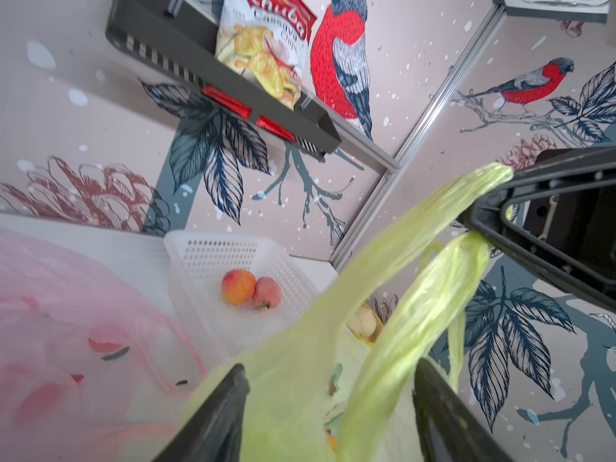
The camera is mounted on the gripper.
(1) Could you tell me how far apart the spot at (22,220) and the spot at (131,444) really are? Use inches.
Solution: Estimated: 15.7 inches.
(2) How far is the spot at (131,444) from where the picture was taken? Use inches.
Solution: It's about 12.0 inches away.
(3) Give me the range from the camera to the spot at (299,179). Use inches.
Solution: That's 31.3 inches.
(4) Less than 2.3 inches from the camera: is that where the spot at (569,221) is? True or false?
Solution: False.
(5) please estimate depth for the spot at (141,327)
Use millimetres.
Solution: I'd say 416 millimetres.
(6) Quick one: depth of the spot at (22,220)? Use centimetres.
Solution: The spot at (22,220) sits about 46.5 centimetres away.
